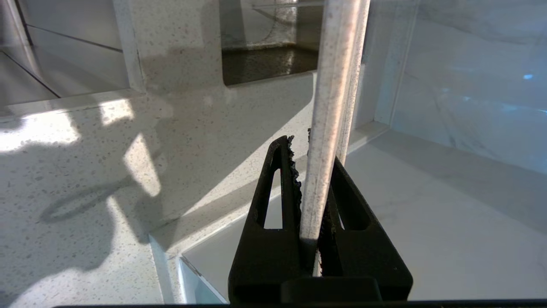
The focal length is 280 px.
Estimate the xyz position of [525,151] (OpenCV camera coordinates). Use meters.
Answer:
(0.519, -0.008, 0.562)

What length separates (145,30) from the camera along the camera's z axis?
0.26m

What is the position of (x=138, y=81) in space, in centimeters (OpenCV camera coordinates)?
(-13.5, -7.4, 27.3)

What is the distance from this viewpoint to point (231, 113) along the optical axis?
1.214 feet

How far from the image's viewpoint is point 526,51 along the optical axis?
0.51 m

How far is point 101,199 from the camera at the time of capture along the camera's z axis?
28.2 cm

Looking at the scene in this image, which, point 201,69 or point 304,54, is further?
point 304,54

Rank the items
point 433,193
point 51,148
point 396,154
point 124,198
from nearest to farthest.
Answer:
point 51,148
point 124,198
point 433,193
point 396,154

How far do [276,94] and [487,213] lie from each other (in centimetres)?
38.6

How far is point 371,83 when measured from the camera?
653mm

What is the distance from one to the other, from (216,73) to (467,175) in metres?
0.51

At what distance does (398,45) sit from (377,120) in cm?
18.8

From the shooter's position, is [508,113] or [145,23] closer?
[145,23]

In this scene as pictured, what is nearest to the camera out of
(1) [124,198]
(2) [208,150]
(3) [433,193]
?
(1) [124,198]

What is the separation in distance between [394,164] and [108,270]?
51.2cm

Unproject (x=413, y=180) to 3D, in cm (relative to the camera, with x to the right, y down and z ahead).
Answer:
(25.9, 4.7, 51.1)

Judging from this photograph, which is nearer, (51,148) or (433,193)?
(51,148)

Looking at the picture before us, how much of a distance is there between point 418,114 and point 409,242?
399 mm

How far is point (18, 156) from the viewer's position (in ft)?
0.73

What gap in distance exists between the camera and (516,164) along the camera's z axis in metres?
0.58

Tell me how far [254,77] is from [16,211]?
30.4cm

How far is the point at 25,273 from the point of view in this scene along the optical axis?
10.15 inches

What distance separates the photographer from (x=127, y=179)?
0.29m
